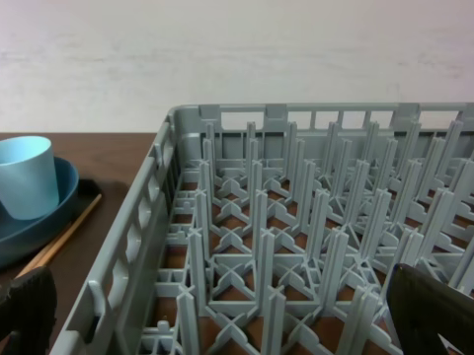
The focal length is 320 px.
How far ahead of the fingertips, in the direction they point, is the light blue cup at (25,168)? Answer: about 0.236 meters
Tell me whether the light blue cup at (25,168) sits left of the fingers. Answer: yes
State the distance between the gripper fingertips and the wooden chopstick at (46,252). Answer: about 0.305 meters
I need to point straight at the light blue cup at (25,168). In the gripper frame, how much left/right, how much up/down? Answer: left: 0.213 meters, down: 0.061 meters
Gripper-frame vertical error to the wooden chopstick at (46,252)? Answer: down: 0.140 meters
